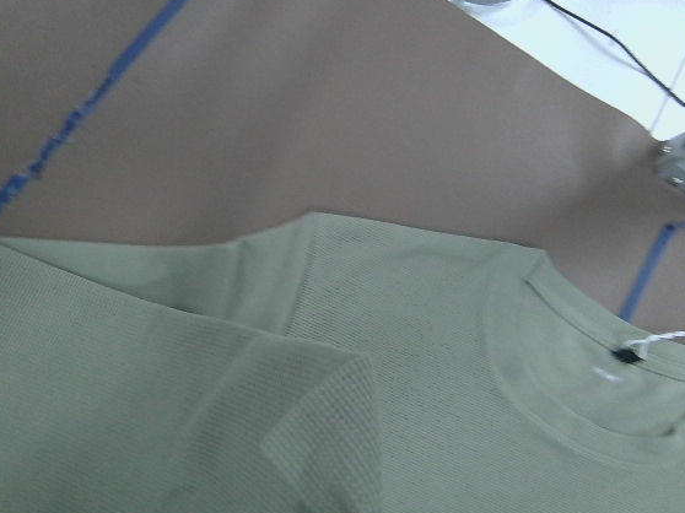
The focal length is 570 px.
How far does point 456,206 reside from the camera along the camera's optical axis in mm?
406

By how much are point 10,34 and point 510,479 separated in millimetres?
435

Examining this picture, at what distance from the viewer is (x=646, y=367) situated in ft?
1.357

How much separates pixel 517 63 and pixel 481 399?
0.255m

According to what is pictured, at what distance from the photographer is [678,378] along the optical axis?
0.417m

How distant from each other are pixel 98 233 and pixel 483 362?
0.262 meters

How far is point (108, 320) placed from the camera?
13.39 inches

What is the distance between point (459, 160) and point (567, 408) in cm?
18.7

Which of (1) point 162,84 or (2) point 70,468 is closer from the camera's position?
(2) point 70,468

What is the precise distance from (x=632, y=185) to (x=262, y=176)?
28.2cm

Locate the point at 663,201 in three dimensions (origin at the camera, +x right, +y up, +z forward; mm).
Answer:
(246, 42, 445)

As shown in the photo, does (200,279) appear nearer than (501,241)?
Yes

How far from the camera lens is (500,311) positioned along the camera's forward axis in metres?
0.397

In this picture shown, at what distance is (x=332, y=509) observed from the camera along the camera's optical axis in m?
0.166

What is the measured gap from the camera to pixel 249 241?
36.9 cm

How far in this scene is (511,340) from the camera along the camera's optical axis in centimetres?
39.5

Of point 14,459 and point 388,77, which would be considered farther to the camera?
point 388,77

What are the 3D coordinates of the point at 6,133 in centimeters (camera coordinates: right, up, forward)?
(-21.0, 7.7, 35.0)

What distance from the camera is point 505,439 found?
379mm

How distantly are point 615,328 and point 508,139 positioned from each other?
0.156 m

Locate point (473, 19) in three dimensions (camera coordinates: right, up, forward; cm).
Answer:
(10.1, 18.4, 44.4)

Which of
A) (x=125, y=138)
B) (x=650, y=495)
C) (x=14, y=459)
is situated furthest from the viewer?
(x=650, y=495)

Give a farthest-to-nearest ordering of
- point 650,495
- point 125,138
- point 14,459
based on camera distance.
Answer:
point 650,495
point 125,138
point 14,459
